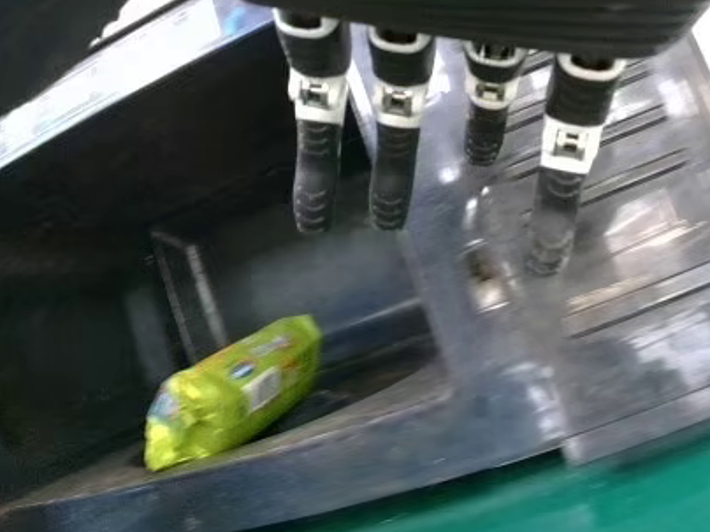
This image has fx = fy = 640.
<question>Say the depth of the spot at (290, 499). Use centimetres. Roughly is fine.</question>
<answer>29 cm</answer>
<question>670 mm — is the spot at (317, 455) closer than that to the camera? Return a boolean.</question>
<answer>true</answer>
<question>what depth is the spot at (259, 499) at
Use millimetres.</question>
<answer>301 mm</answer>
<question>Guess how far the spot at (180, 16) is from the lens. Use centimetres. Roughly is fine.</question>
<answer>30 cm</answer>
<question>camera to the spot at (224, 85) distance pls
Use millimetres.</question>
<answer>341 mm</answer>
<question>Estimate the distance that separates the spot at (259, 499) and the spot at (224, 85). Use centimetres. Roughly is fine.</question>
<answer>22 cm</answer>
